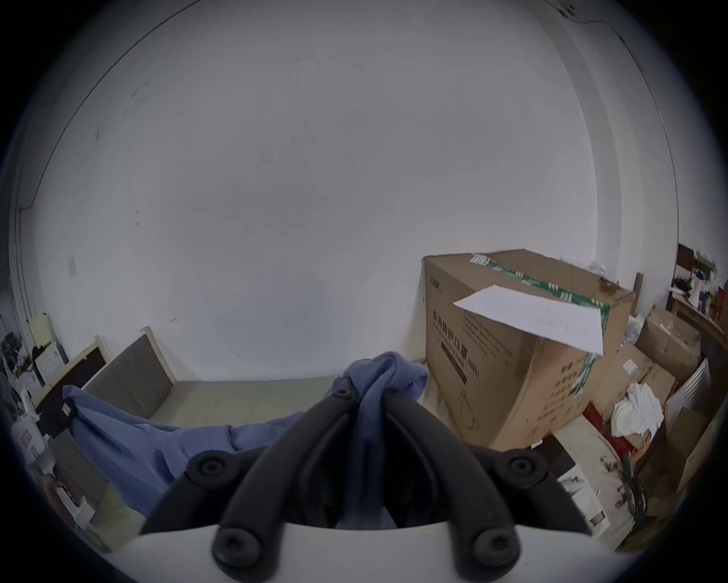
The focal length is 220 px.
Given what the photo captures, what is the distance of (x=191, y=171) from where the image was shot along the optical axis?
0.630m

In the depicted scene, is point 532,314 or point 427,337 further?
point 427,337

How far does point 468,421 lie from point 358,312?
59.5 cm

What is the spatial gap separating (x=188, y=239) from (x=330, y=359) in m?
0.859

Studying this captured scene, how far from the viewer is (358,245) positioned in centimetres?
81.7

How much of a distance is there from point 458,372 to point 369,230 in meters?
0.596

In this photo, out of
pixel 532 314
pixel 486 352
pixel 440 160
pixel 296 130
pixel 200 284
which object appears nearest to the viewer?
pixel 532 314

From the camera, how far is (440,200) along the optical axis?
0.774 m

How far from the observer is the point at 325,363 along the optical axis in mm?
973

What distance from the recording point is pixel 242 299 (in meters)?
0.842

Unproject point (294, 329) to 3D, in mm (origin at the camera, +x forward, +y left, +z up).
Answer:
(907, 306, -166)

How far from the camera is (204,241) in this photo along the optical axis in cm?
74.1

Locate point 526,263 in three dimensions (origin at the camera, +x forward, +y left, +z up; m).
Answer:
(0.674, -0.630, 0.107)

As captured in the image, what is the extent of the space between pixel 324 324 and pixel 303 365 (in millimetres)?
251

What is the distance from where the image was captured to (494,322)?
0.411 m

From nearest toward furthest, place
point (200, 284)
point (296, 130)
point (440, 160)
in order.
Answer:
point (296, 130) → point (440, 160) → point (200, 284)

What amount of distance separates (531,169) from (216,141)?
1.428 m

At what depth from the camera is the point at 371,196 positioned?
29.80 inches

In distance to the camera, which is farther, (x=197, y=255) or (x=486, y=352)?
(x=197, y=255)

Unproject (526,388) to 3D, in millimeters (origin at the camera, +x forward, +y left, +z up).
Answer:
(318, -322, -191)

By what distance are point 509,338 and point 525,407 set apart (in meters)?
0.177

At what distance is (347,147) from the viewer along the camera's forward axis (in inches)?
26.93

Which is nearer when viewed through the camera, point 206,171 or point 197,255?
point 206,171
